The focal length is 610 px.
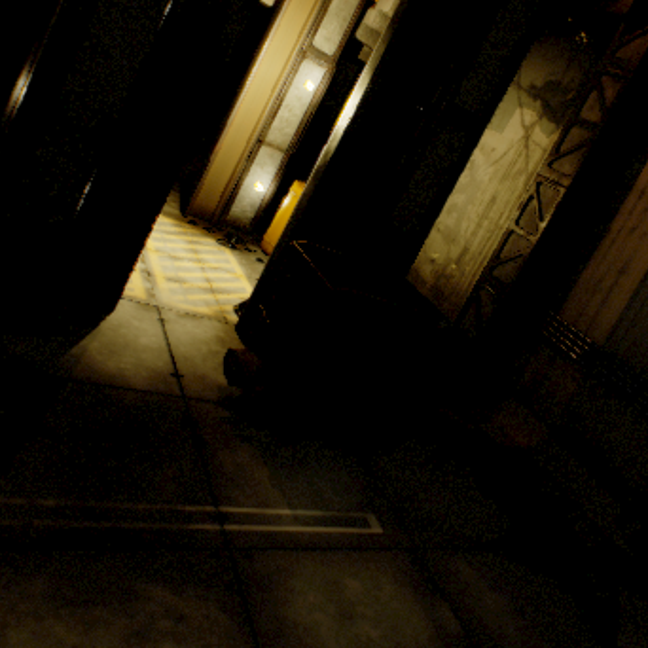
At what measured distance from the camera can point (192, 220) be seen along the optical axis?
9.21 m

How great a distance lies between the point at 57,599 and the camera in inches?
129

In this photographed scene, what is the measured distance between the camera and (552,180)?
6.85 metres

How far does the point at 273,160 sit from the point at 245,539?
6675 mm

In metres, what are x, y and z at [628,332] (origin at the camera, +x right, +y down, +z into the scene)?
(3.31, 0.07, 6.30)

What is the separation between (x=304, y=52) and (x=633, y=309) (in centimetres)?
591

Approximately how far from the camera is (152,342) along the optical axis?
569cm

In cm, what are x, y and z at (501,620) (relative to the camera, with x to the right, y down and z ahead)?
(126, 201, 448)

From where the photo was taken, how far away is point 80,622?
321 cm

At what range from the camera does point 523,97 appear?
8.29 metres

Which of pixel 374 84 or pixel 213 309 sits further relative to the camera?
pixel 213 309

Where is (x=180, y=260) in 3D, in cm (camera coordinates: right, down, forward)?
(-171, -86, 768)

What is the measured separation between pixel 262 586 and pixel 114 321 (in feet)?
9.33

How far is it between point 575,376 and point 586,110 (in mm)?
3149

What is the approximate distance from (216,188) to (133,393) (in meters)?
5.16

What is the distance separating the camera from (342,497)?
4916mm

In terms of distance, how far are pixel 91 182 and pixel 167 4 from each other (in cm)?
146

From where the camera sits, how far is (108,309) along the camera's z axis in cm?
582

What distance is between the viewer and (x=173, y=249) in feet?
25.9
